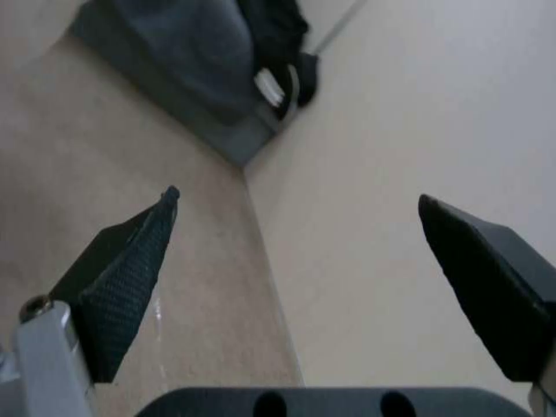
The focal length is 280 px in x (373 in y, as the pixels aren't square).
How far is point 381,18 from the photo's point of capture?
852 mm

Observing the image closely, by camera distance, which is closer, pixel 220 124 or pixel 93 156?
pixel 93 156

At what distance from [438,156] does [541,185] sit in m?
0.18

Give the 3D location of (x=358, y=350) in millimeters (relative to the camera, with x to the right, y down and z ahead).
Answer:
(179, 243, 652)

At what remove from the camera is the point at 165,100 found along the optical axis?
2.542 ft

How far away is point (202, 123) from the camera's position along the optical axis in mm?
861

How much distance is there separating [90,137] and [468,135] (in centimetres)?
76.9

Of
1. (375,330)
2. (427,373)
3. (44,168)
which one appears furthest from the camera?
(375,330)

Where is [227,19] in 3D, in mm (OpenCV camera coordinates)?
(-127, -341, 682)

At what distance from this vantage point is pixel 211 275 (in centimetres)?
58.9

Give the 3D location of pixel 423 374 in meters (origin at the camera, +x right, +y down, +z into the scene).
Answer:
(0.285, 0.248, 0.569)

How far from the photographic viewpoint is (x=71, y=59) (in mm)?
570

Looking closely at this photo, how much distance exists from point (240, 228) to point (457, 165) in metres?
0.54

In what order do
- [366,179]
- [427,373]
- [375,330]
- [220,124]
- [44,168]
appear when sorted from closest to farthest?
[44,168] < [427,373] < [375,330] < [366,179] < [220,124]

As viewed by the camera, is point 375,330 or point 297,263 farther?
point 297,263

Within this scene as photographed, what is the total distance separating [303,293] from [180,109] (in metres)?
0.52

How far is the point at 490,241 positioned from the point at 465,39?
78.2 cm

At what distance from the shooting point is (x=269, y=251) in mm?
851

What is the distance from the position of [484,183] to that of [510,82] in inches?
7.01

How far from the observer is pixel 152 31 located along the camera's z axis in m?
0.63

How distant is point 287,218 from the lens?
0.87m

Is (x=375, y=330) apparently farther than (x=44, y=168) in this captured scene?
Yes

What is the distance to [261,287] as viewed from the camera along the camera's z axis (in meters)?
0.72
